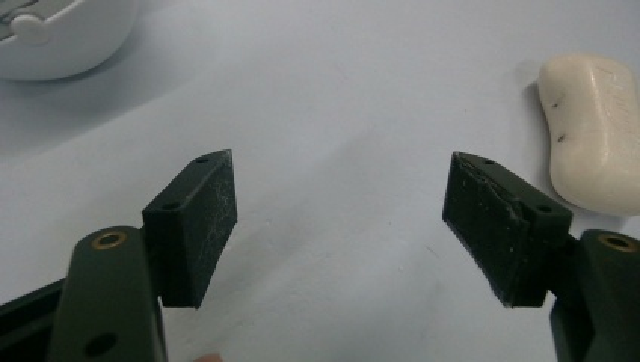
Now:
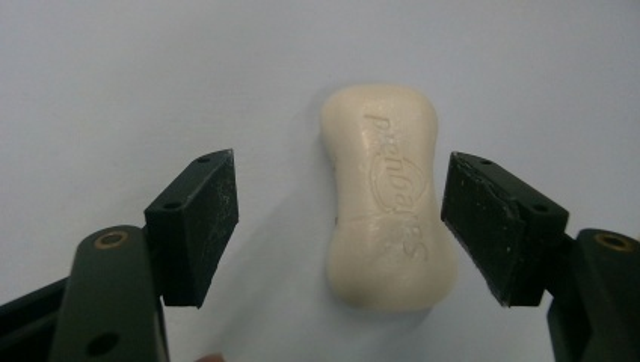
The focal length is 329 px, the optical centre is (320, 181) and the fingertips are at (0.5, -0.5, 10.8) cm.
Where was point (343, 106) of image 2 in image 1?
[572, 60]
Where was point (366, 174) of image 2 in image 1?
[599, 103]
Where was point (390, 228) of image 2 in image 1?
[623, 141]
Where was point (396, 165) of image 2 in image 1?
[621, 102]
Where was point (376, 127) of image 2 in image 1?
[604, 76]
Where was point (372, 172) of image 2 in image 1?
[605, 103]
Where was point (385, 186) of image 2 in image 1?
[616, 113]
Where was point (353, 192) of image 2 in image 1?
[587, 115]
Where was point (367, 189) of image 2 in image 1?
[602, 113]
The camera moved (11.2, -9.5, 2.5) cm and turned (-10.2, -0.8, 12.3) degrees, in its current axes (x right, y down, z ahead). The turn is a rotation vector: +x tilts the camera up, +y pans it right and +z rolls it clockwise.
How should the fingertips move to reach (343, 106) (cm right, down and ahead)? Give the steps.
Same point in image 1: (572, 60)
Lens distortion: small
Corrected for the turn = (572, 60) rotated by (10.2, 0.8, -12.3) degrees = (564, -73)
Parallax in x = 564 - 343 = 221 px
Pixels from centre = 564 - 320 = 244 px
Depth = (focal length · move right - pixels from centre · move ahead) / parallax = (329 · 11.2 - 244 · 2.5) / 221 = (3684.8 - 610) / 221 = 3074.8 / 221 = 13.9 cm
Right of the camera = (x - centre x) · depth / focal length = (343 - 320) · 13.9 / 329 = 1.0 cm
Down from the camera = (y - centre y) · depth / focal length = (106 - 181) · 13.9 / 329 = -3.2 cm
From the fingertips = (right, down, depth) - fingertips = (1.0, -3.2, 13.9) - (0.5, -0.5, 10.8) = (0.5, -2.7, 3.1) cm
Between the fingers? no
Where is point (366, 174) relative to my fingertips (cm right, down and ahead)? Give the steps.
Same point in image 1: (599, 103)
Lens distortion: small
Corrected for the turn = (599, 103) rotated by (10.2, 0.8, -12.3) degrees = (598, -29)
Parallax in x = 598 - 366 = 232 px
Pixels from centre = 598 - 320 = 278 px
Depth = (focal length · move right - pixels from centre · move ahead) / parallax = (329 · 11.2 - 278 · 2.5) / 232 = (3684.8 - 695) / 232 = 2989.8 / 232 = 12.9 cm
Right of the camera = (x - centre x) · depth / focal length = (366 - 320) · 12.9 / 329 = 1.8 cm
Down from the camera = (y - centre y) · depth / focal length = (174 - 181) · 12.9 / 329 = -0.3 cm
From the fingertips = (right, down, depth) - fingertips = (1.8, -0.3, 12.9) - (0.5, -0.5, 10.8) = (1.3, 0.2, 2.1) cm
Between the fingers? no
